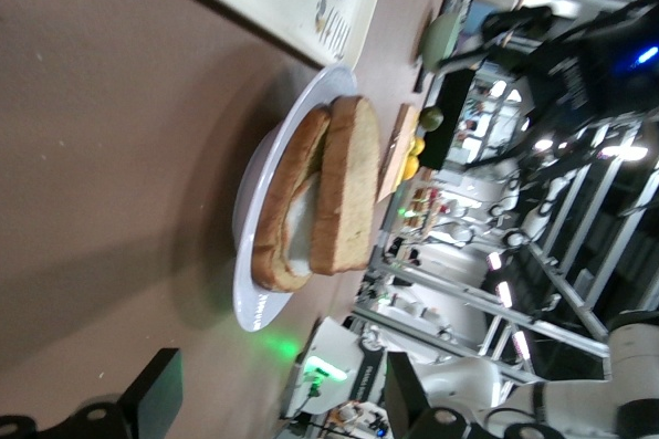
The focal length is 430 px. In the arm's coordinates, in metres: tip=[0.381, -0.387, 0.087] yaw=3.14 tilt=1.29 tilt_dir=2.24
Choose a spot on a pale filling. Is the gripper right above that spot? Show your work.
Pale filling: at (304, 227)
Spot straight below the gripper: (90, 291)
Gap right in the image ≈ 0.137 m
Gap up in the image ≈ -0.109 m, after correcting for the viewing angle (in raw pixels, the point is above the landing spot)
Image right, in the arm's axes = (cos(yaw), sin(yaw)) = (cos(3.14), sin(3.14)) = (-1.000, 0.002)
Image up, in the arm's axes = (-sin(yaw), cos(yaw)) = (-0.002, -1.000)
Move = gap right · image right + gap up · image up = 0.137 · (-1.000, 0.002) + (-0.109) · (-0.002, -1.000) = (-0.137, 0.109) m
Target = tip + move = (0.381, -0.387) + (-0.137, 0.109) = (0.244, -0.278) m
Length of the move = √((-0.137)² + 0.109²) = 0.175 m
Lined up (within 0.02 m)? 0.175 ≥ 0.02, so no
